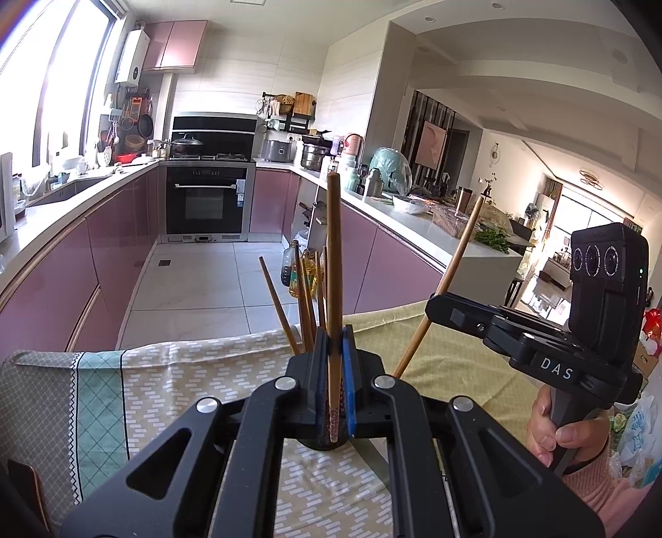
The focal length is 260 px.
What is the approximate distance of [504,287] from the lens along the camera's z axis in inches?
37.65

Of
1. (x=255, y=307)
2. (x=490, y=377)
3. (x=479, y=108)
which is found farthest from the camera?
(x=479, y=108)

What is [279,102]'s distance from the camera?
211.4 centimetres

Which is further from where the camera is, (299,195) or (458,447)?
(299,195)

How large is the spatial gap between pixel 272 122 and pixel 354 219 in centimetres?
172.7

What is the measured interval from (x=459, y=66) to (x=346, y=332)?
289.8cm

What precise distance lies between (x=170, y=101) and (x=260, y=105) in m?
0.934

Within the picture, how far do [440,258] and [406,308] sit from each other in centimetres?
30.2

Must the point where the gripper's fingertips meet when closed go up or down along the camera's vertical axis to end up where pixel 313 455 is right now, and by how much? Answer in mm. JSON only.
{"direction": "down", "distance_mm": 170}

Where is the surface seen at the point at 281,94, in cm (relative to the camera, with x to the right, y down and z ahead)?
(-52.3, -175.1, 211.3)

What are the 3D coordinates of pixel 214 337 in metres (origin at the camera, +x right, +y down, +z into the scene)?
(-0.623, 0.367, 1.207)

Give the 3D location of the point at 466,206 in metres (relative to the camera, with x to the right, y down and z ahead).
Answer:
(0.681, -0.316, 1.153)

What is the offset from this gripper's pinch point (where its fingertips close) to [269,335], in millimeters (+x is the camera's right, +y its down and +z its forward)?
(-95, 66, 234)

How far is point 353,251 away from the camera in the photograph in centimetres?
124.9

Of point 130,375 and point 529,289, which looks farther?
point 529,289

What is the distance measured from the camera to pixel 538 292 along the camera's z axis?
317.6 cm

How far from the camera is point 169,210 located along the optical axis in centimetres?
181.0

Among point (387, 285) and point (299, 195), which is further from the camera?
point (299, 195)

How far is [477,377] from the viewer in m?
0.364

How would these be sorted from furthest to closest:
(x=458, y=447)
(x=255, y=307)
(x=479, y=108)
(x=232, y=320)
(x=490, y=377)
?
1. (x=479, y=108)
2. (x=255, y=307)
3. (x=232, y=320)
4. (x=490, y=377)
5. (x=458, y=447)

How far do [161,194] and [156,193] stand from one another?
0.047 meters

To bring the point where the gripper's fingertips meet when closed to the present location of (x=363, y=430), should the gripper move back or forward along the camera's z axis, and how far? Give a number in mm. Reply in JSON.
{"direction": "back", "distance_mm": 68}

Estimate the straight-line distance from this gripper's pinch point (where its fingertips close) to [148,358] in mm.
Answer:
290

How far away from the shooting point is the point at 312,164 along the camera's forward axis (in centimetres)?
193.1

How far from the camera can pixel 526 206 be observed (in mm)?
4740

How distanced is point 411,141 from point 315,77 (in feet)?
5.016

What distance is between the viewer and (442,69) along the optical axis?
1.916 m
